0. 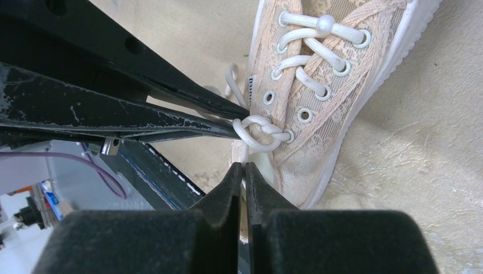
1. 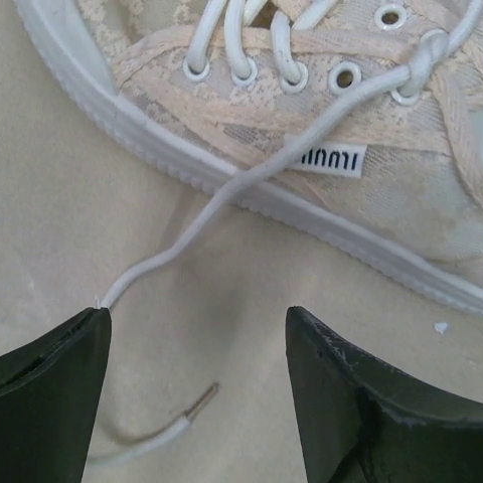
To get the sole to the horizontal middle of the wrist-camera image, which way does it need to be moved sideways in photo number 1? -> right
